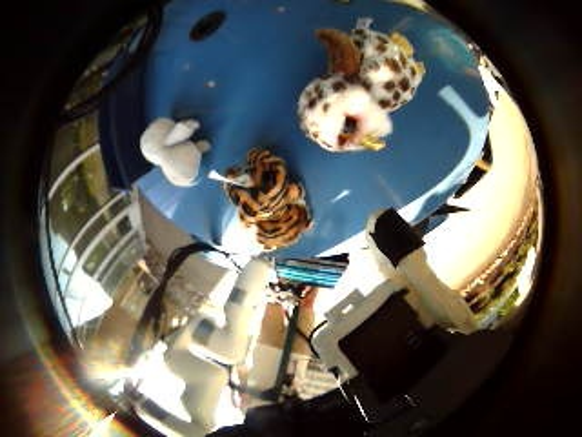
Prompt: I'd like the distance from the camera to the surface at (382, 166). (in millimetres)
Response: approximately 176 millimetres

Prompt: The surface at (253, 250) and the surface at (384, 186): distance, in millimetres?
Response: approximately 337 millimetres

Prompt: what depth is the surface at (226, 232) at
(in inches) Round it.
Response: approximately 13 inches

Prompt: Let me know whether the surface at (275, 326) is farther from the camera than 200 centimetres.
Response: no

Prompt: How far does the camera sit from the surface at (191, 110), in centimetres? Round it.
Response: approximately 17 centimetres

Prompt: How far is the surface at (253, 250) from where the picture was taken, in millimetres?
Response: approximately 368 millimetres

